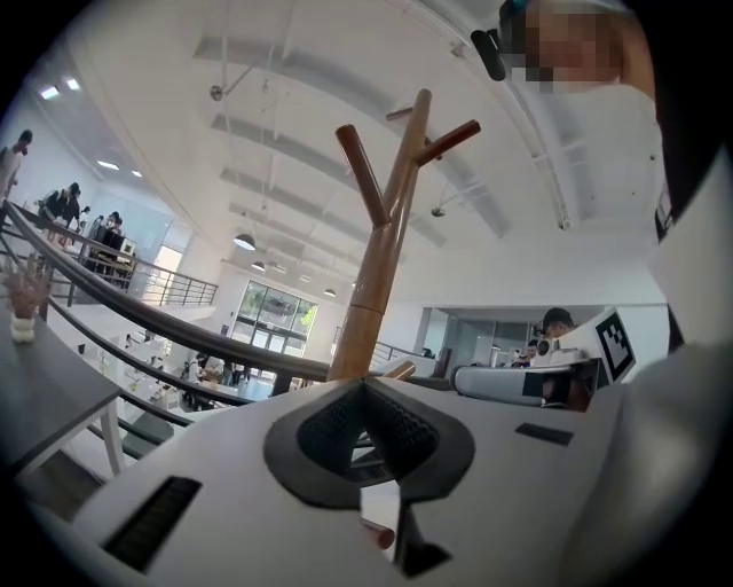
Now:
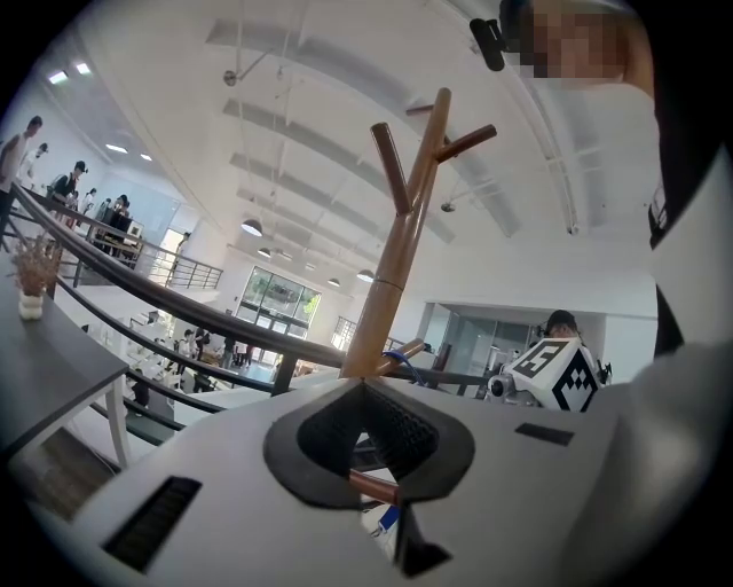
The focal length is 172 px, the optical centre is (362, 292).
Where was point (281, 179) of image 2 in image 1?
[271, 192]
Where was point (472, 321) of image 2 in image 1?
[470, 323]
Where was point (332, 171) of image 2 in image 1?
[322, 182]
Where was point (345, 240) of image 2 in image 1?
[338, 250]
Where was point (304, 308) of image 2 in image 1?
[301, 320]
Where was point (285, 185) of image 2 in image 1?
[276, 198]
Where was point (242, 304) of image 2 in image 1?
[238, 319]
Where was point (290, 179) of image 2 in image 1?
[281, 192]
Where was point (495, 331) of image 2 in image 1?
[494, 332]
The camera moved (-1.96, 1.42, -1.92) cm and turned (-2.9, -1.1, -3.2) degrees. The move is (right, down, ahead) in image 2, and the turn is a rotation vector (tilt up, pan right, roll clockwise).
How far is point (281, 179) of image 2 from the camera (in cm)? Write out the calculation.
Match in image 1: (271, 192)
Lens distortion: too large to triangulate
Estimated depth ≈ 341.5 cm
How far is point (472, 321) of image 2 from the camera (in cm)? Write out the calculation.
Match in image 1: (470, 323)
Lens distortion: too large to triangulate
Estimated depth ≈ 462.8 cm
